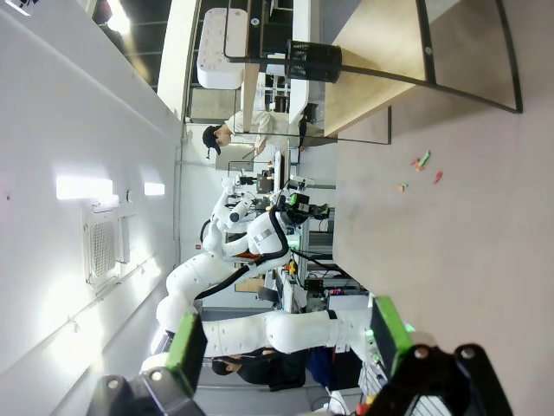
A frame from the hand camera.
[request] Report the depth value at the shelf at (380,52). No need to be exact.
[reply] 0.41 metres.
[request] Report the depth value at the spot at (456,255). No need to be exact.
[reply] 0.49 metres.
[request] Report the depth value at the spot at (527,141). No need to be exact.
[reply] 0.30 metres.
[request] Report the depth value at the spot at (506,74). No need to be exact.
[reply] 0.33 metres.
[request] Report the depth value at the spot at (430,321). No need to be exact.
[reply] 0.55 metres.
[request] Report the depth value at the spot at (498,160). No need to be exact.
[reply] 0.38 metres.
